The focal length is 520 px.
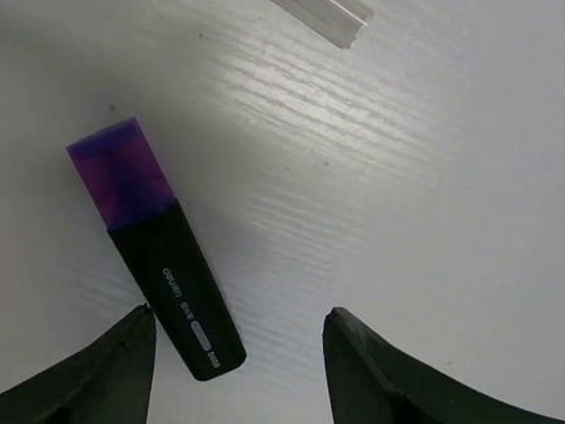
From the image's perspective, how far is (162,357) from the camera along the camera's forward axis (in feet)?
0.680

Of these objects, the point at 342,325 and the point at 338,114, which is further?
the point at 338,114

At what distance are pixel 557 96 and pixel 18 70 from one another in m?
0.198

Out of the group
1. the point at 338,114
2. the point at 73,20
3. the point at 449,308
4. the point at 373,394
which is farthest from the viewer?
the point at 449,308

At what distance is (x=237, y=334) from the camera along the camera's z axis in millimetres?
205

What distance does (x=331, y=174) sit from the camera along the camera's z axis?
19.9 cm

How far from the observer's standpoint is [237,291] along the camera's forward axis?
0.673 ft

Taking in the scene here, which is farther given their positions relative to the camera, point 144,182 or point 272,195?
point 272,195

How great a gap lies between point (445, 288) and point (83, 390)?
0.569 feet

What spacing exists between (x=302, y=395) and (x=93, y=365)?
0.147m

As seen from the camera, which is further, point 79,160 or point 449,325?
point 449,325

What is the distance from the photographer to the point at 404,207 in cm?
20.8

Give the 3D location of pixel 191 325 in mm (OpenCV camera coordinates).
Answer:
(-35, 43, 193)

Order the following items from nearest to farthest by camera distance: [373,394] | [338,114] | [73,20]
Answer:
[373,394]
[73,20]
[338,114]

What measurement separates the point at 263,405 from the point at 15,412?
16.4 cm

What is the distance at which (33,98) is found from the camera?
0.173m

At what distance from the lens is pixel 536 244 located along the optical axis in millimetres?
224

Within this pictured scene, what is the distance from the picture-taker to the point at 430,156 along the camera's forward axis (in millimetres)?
205

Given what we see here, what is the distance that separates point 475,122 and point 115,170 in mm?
136

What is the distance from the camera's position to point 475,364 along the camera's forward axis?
0.772ft

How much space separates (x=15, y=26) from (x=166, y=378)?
0.144 m

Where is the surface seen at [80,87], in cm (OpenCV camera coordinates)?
(-6.9, -4.3, 17.5)

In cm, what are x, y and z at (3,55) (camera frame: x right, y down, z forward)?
(-9.3, -5.2, 16.8)
